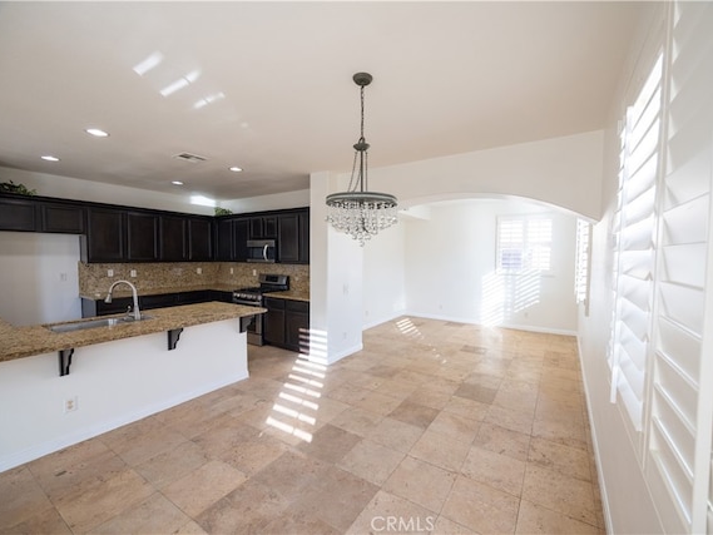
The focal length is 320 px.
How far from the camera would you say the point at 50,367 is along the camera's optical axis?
269 centimetres

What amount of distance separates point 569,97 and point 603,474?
107 inches

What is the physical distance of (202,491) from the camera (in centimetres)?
223

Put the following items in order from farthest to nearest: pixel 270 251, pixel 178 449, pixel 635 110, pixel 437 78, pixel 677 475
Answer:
pixel 270 251
pixel 178 449
pixel 437 78
pixel 635 110
pixel 677 475

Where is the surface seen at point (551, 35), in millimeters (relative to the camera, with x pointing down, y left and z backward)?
(-1274, -1078, -1694)

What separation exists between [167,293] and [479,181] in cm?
526

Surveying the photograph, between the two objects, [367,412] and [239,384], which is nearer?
[367,412]

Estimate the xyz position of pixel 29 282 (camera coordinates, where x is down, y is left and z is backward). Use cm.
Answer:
(22, 463, -476)

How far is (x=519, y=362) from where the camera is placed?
4628 millimetres

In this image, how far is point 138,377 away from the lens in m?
3.20

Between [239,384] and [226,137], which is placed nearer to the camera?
[226,137]

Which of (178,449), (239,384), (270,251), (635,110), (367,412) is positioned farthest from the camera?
(270,251)

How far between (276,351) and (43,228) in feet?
11.8

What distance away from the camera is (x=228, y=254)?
6.43m

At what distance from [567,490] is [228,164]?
4757 millimetres

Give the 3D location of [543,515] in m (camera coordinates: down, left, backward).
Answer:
(1.57, -1.19, -1.95)

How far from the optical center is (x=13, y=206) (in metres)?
4.36

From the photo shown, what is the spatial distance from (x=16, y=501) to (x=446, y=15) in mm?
3897

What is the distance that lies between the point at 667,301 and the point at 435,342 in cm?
501

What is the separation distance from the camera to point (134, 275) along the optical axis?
5.81 meters

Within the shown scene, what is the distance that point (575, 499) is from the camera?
81.4 inches

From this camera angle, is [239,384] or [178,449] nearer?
[178,449]

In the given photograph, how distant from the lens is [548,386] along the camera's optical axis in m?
3.78
